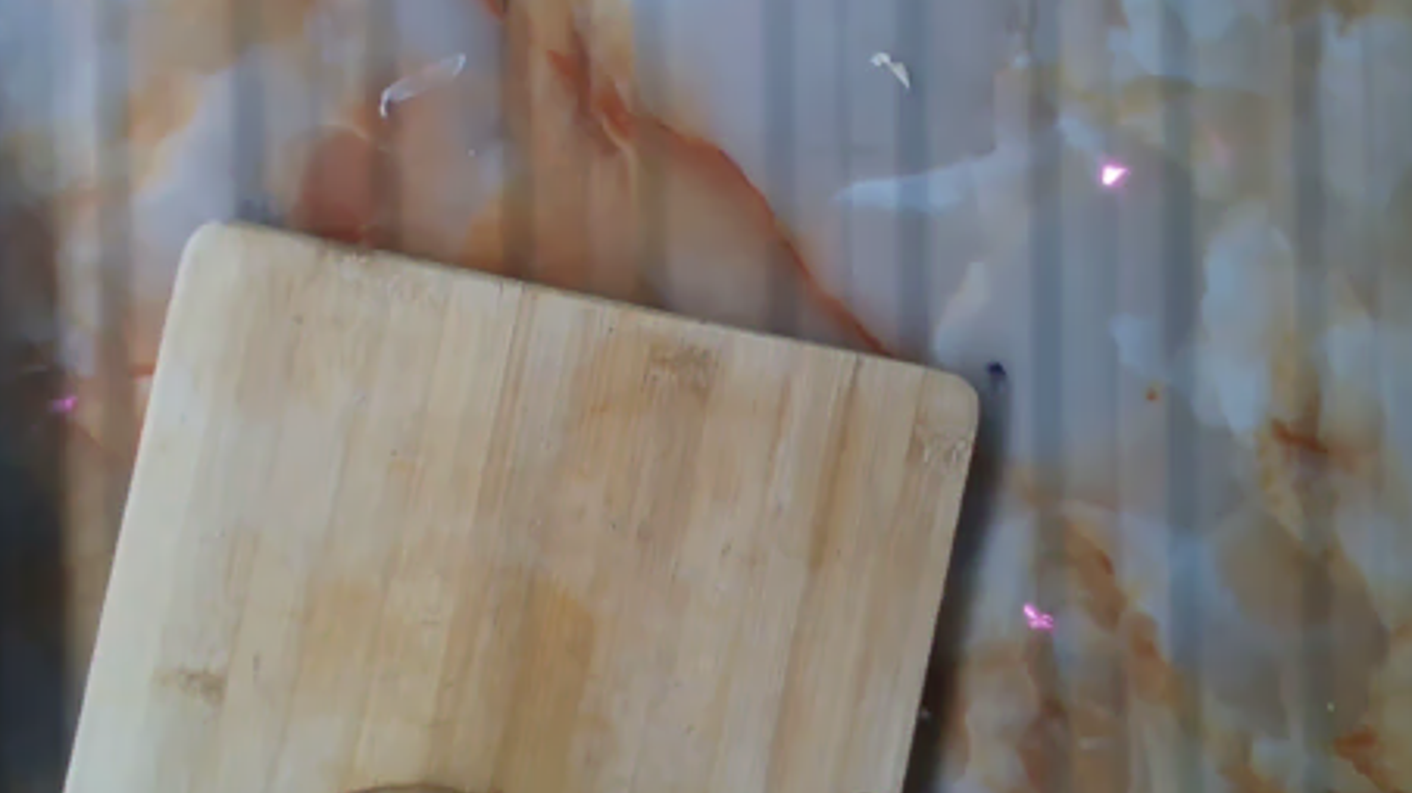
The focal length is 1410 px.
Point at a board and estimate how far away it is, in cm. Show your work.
Pixel: (532, 563)
Edge pixels: (107, 603), (902, 768)
Size in the image = √((902 − 107)² + (768 − 603)²) = 812 px
Physical size ≈ 23.4 cm
Distance = focal length × physical size / size in the image = 1410 × 23.4 / 812 = 40.6 cm
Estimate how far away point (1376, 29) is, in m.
0.431
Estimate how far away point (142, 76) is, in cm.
42.4
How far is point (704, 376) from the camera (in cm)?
41.0
